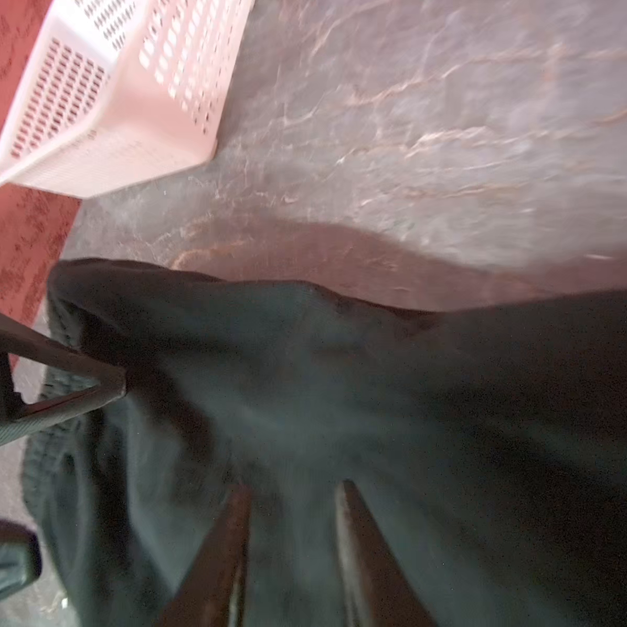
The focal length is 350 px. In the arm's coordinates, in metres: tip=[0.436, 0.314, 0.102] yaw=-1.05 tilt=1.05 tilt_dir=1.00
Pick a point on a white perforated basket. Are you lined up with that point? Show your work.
White perforated basket: pixel (120, 96)
Going straight down, the gripper lands at: (379, 491)
Error right in the image ≈ -0.119 m
Error up in the image ≈ 0.220 m
Image right, in the arm's axes = (cos(yaw), sin(yaw)) = (cos(-1.05), sin(-1.05)) = (0.498, -0.867)
Image up, in the arm's axes = (-sin(yaw), cos(yaw)) = (0.867, 0.498)
Move = error right × image right + error up × image up = -0.119 × (0.498, -0.867) + 0.220 × (0.867, 0.498) = (0.131, 0.213) m
New position = tip + move = (0.436, 0.314) + (0.131, 0.213) = (0.567, 0.527) m
Length of the move = √(0.131² + 0.213²) = 0.250 m
Lined up (within 0.02 m)? 0.250 ≥ 0.02, so no
